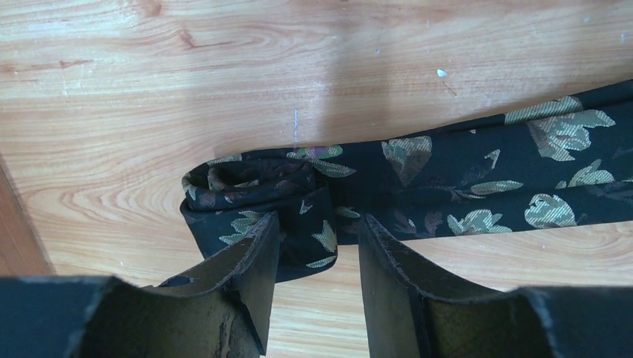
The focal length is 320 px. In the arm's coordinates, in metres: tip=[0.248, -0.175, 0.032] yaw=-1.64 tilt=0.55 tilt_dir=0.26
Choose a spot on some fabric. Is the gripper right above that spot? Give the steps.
Fabric: pixel (524, 169)
Going straight down, the gripper lands at: (319, 219)
Gap right in the image ≈ 0.083 m
Gap up in the image ≈ 0.030 m
Image right, in the arm's axes = (cos(yaw), sin(yaw)) = (cos(-1.64), sin(-1.64)) = (-0.069, -0.998)
Image up, in the arm's axes = (-sin(yaw), cos(yaw)) = (0.998, -0.069)
Move = gap right × image right + gap up × image up = 0.083 × (-0.069, -0.998) + 0.030 × (0.998, -0.069) = (0.024, -0.085) m
Goal = tip + move = (0.248, -0.175) + (0.024, -0.085) = (0.272, -0.260) m
Distance to move = √(0.024² + (-0.085)²) = 0.088 m
Lined up (within 0.02 m)? 0.088 ≥ 0.02, so no
